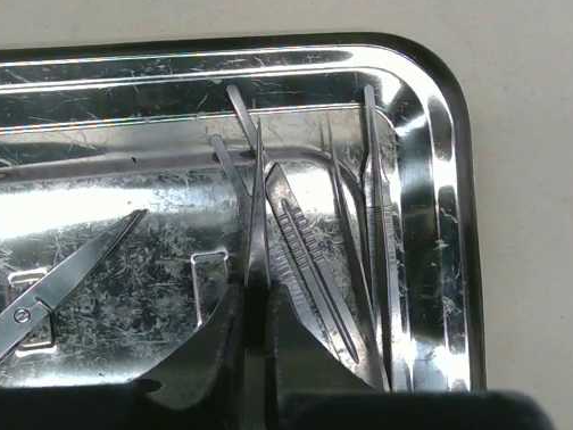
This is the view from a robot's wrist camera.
Measured in 3D, the distance from pixel (x=436, y=332) to pixel (x=473, y=231) is 39 millimetres.
Measured in 3D, the distance from pixel (x=483, y=213) to pixel (x=130, y=246) is 126 millimetres.
Measured in 3D, the distance from pixel (x=25, y=287) to pixel (x=91, y=156) is 47 millimetres.
The depth of pixel (x=473, y=231) is 156 millimetres.
Pixel (x=25, y=287) is at a depth of 142 millimetres.
